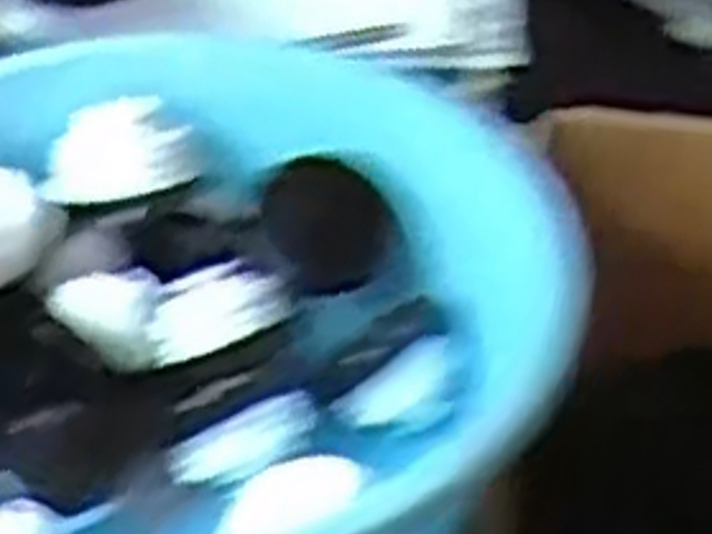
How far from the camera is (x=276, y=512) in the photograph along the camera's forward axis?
757mm

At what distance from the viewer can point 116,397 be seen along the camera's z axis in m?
0.77

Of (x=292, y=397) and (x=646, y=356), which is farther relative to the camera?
(x=646, y=356)

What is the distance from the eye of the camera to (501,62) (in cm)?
110.0

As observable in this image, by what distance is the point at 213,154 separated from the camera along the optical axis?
0.85 meters

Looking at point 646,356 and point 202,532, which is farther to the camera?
point 646,356

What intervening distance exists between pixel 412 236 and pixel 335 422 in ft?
0.39

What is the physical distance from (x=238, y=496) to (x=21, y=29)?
514 millimetres

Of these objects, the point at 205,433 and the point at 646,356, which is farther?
the point at 646,356

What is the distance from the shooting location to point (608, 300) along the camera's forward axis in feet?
3.37

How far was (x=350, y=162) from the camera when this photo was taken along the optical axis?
847mm

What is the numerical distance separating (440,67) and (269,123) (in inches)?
8.93

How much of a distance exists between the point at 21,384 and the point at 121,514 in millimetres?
79

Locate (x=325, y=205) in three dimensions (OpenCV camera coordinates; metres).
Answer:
(-0.016, -0.032, 0.861)

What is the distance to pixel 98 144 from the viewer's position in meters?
0.84

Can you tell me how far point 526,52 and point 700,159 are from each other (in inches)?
6.54

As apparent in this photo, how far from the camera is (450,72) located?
108.5 centimetres

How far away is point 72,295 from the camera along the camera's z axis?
80.6 centimetres

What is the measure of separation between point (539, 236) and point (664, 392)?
0.36 meters

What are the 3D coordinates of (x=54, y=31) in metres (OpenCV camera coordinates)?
(-0.215, -0.167, 1.172)

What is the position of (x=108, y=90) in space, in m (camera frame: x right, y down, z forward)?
(-0.132, -0.094, 0.874)
